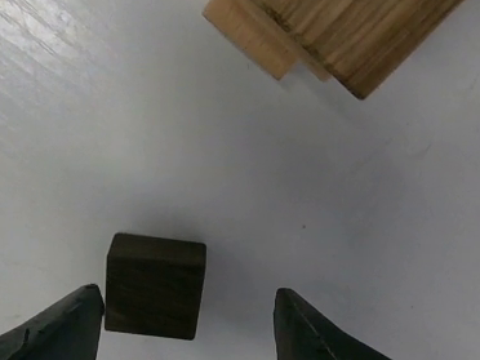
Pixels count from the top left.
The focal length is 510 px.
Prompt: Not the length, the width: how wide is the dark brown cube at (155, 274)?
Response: 2.9 centimetres

